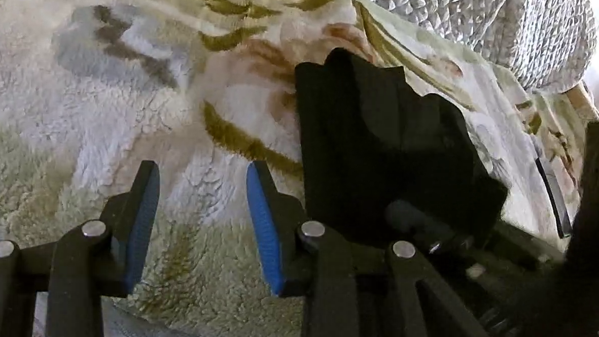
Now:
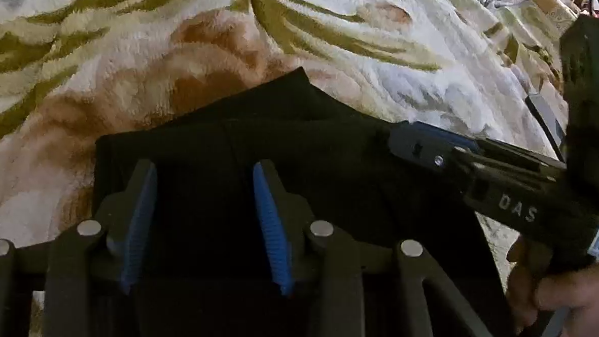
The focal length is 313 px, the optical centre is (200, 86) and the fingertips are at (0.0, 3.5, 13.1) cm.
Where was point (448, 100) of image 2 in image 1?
[478, 131]
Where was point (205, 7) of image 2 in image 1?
[341, 20]
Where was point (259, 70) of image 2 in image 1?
[375, 64]
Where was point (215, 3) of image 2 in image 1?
[347, 20]
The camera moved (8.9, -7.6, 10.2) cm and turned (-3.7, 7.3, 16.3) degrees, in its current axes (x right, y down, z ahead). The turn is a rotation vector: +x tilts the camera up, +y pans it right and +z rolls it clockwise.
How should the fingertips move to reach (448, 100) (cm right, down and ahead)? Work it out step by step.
In image 1: (478, 131)
Lens distortion: too large to triangulate
Estimated depth: about 23.5 cm
Right of the camera: about 24.3 cm
Down from the camera: about 1.3 cm
From the fingertips = (right, down, depth) - fingertips = (24.3, 1.3, 23.5) - (0.0, 3.5, 13.1) = (24.3, -2.2, 10.4) cm
Between the fingers? no
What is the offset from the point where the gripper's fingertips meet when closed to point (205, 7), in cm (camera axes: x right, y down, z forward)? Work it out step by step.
In image 1: (341, 20)
Lens distortion: too large to triangulate
Estimated depth: about 25.4 cm
Right of the camera: about 0.4 cm
Down from the camera: about -6.6 cm
From the fingertips = (right, down, depth) - fingertips = (0.4, -6.6, 25.4) - (0.0, 3.5, 13.1) = (0.4, -10.1, 12.3) cm
Between the fingers? no
